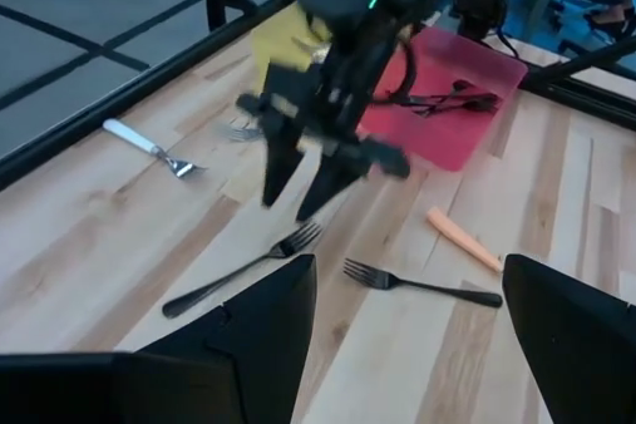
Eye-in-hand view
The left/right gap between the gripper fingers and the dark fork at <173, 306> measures 20 cm to the left.
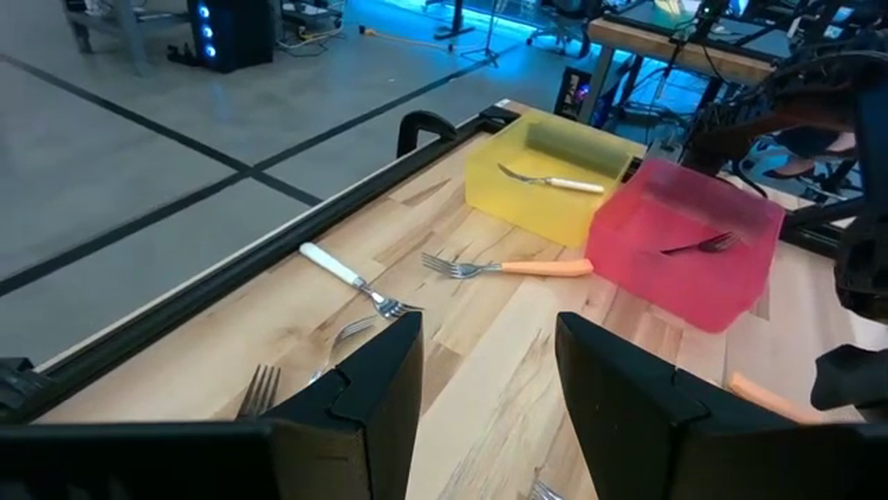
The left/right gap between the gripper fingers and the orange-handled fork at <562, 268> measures 12 cm to the right.
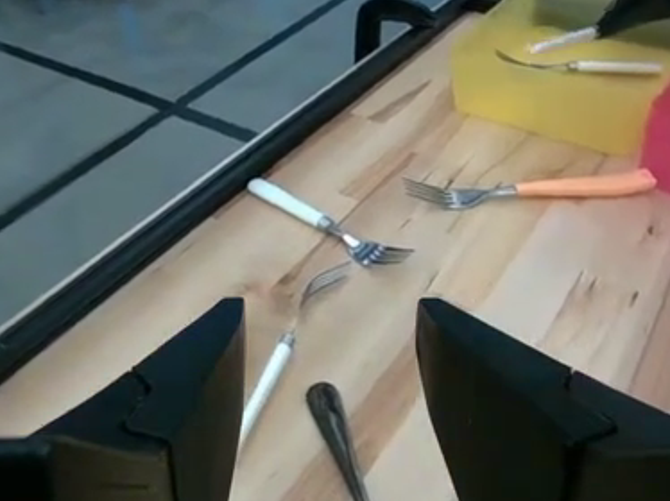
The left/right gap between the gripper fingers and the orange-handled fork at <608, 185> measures 25 cm to the right.
